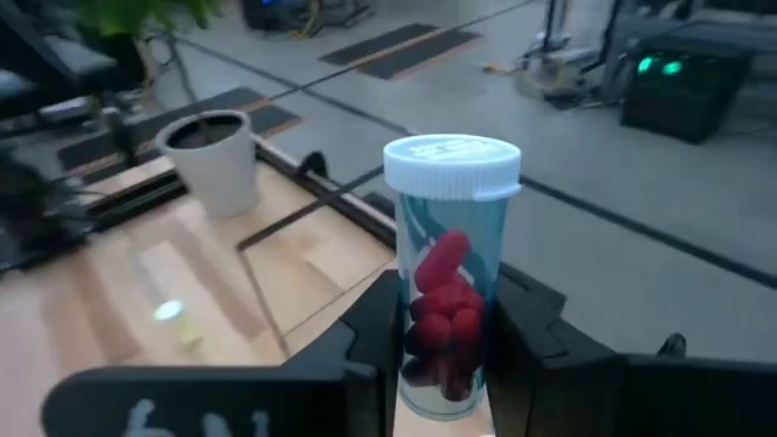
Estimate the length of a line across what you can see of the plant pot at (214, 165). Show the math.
Actual size ≈ 11.6 cm
Edges: (177, 173), (254, 156)
Size in pixels = √((254 - 177)² + (173 - 156)²) = 79 px
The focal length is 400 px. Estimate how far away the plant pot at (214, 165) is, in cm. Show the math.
Depth = focal length · actual size / size in pixels = 400 · 11.6 / 79 = 58.7 cm
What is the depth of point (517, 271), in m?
0.879
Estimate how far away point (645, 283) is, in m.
1.518
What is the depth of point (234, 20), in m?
5.159
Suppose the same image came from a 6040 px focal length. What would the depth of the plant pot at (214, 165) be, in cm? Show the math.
Depth = focal length · actual size / size in pixels = 6040 · 11.6 / 79 = 886.9 cm
